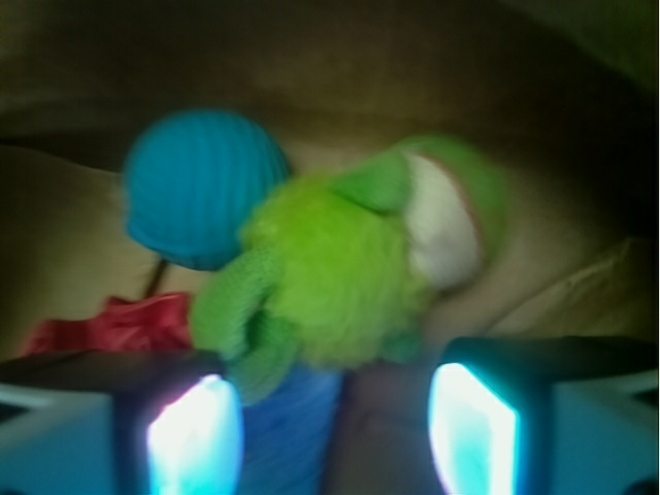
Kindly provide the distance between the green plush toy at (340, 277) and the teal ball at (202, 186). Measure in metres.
Looks like 0.035 metres.

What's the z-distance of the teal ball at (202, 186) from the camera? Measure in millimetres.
Approximately 71 millimetres.

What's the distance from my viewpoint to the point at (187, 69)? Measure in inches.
Estimated at 3.7 inches.

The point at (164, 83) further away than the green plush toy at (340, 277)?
Yes

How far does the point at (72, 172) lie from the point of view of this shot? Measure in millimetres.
That's 114 millimetres.

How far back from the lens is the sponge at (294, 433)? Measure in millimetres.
About 78 millimetres.

